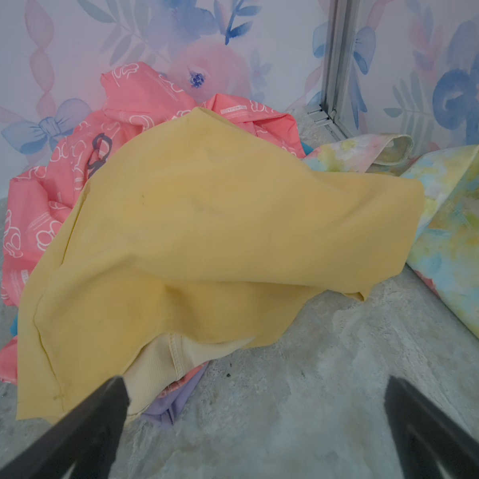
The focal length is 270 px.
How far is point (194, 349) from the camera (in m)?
0.245
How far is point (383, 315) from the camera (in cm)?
30.4
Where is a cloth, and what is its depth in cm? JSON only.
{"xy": [205, 235], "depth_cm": 23.1}
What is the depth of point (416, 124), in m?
0.384
